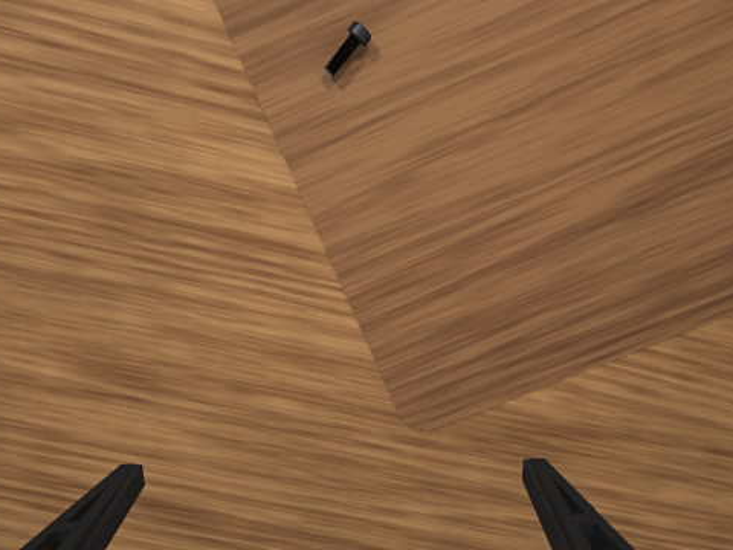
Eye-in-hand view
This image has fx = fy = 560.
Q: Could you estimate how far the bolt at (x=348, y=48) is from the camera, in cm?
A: about 29.5cm
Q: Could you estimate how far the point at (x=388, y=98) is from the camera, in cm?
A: about 31.0cm
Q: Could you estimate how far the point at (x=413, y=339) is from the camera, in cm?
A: about 34.4cm
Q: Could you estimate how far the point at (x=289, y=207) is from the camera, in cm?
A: about 32.5cm
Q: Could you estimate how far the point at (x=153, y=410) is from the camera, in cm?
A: about 35.4cm
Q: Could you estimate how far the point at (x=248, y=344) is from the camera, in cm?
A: about 34.4cm
